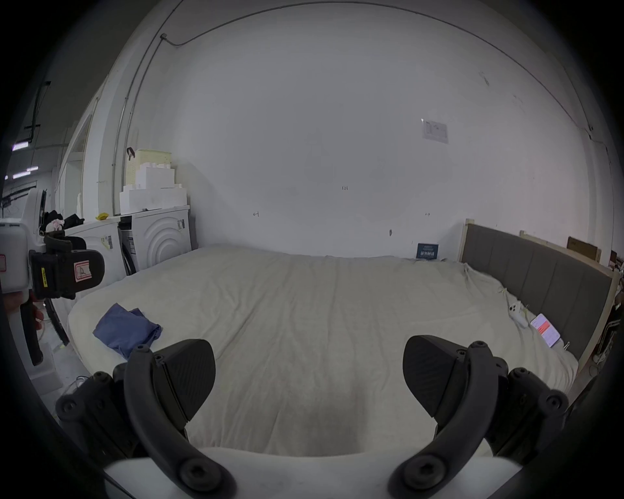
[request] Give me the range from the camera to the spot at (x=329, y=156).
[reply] roughly 115.9 centimeters
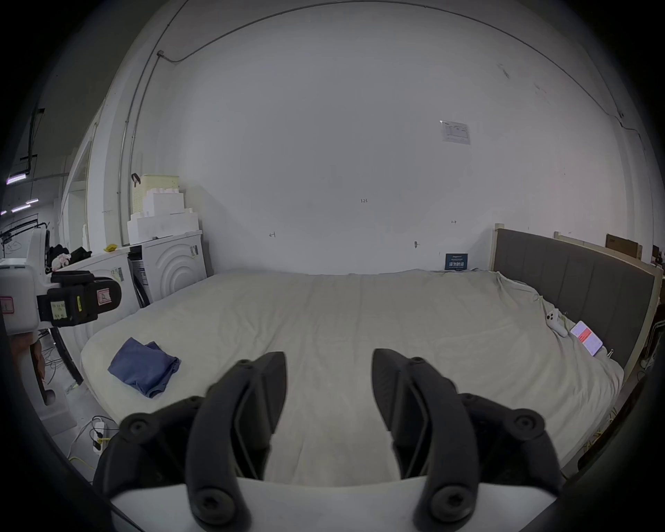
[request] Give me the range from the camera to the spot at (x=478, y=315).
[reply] roughly 59.8 centimeters
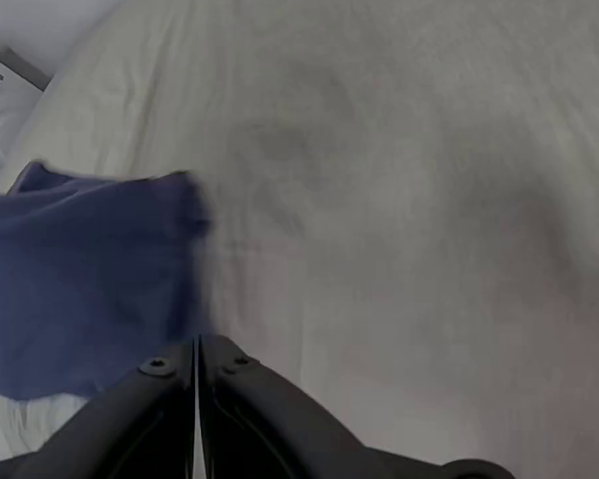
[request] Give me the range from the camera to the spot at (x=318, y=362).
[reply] roughly 17.2 centimeters
